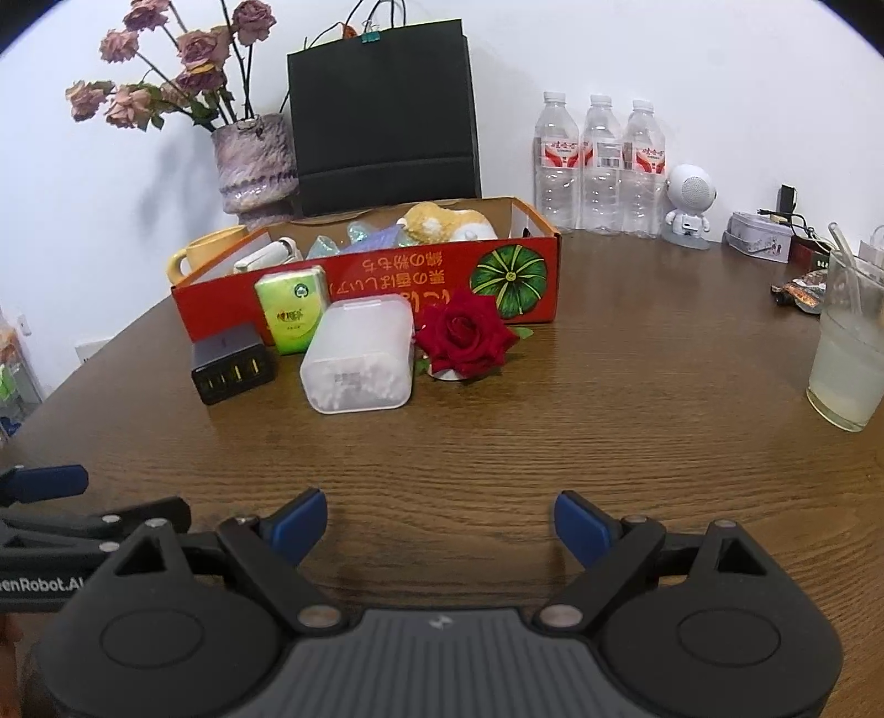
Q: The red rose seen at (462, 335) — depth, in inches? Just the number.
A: 9.5
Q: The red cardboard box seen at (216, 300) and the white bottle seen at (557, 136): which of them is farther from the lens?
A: white bottle
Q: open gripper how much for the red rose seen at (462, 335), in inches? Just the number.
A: 2.0
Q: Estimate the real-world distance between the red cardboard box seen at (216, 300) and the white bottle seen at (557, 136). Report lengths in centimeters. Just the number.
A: 49.6
